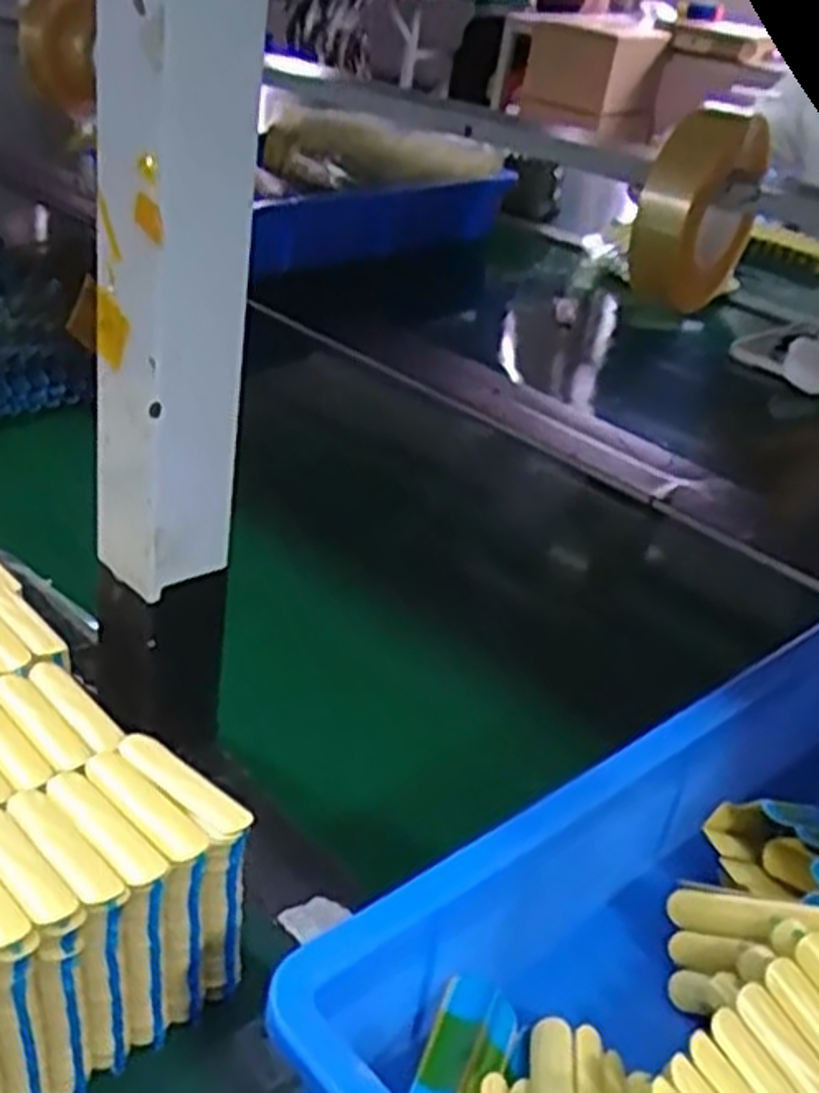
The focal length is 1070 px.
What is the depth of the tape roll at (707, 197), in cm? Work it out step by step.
Edge pixels: (722, 105), (668, 310)
Physical size ≈ 17.3 cm
Apparent size = √((722 − 668)² + (310 − 105)²) = 212 px
Depth = focal length × physical size ÷ apparent size = 1070 × 17.3 ÷ 212 = 87.3 cm
